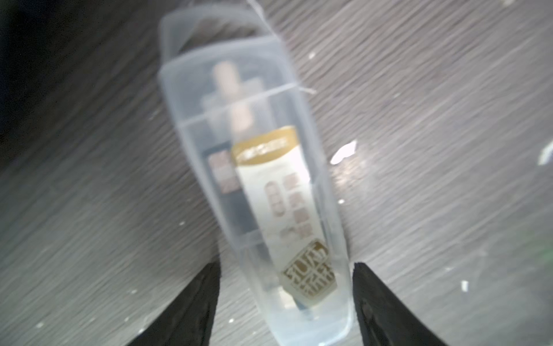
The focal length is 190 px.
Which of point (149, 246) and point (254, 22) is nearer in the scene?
point (254, 22)

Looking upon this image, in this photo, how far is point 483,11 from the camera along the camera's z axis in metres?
0.073

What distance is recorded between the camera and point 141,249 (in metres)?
0.088

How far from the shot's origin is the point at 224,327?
4.17 inches

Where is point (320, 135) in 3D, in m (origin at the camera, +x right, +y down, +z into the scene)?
(0.017, -0.012, 0.080)

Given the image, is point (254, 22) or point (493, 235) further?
point (493, 235)

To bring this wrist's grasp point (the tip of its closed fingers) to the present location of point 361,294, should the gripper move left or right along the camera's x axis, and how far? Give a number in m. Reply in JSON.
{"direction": "right", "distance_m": 0.032}

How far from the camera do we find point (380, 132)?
82 mm

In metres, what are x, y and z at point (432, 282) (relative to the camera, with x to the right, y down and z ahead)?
(0.087, 0.062, 0.110)

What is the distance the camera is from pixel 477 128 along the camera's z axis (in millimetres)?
86

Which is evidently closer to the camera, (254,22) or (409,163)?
(254,22)

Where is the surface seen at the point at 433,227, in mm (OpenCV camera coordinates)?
(79, 29, 99)

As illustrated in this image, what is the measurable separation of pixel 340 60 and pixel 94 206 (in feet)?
0.371

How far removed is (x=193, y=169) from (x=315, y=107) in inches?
2.14

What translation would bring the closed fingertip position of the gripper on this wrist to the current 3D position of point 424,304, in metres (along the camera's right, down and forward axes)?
(0.085, 0.026, 0.020)

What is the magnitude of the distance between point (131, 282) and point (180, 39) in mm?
103

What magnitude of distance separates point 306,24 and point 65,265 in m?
0.139

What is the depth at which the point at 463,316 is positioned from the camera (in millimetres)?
121

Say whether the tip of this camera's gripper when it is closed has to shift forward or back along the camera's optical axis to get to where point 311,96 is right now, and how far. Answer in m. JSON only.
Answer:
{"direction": "back", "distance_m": 0.020}

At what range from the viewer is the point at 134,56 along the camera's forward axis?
0.067 m

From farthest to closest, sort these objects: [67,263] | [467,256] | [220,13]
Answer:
[467,256] > [67,263] > [220,13]

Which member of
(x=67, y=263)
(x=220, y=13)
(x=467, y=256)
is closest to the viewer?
(x=220, y=13)

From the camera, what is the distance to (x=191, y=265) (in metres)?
0.093

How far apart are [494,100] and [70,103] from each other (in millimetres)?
169

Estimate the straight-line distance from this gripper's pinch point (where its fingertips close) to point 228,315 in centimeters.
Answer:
3.8

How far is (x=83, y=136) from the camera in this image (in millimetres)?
72
